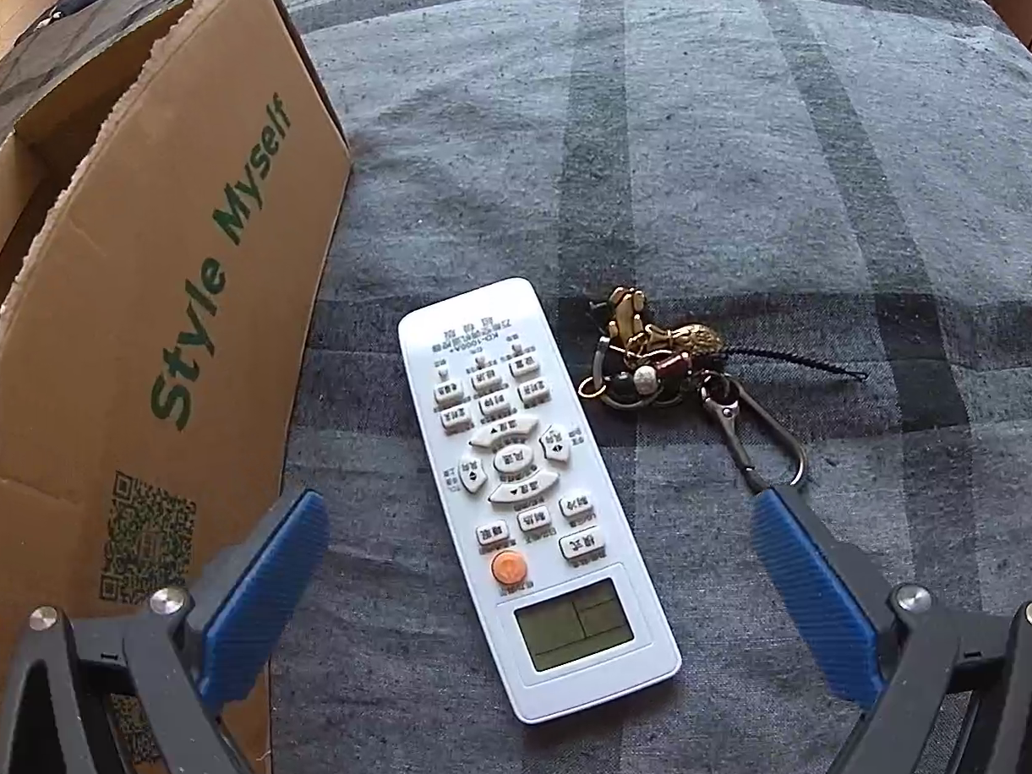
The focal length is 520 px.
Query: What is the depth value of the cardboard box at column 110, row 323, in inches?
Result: 3.6 inches
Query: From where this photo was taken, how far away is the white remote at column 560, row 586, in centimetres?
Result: 12.7 centimetres
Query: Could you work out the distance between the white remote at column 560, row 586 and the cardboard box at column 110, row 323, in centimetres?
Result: 13.3 centimetres
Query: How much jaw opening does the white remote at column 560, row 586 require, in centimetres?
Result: 4.6 centimetres
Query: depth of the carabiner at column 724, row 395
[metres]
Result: 0.156 metres
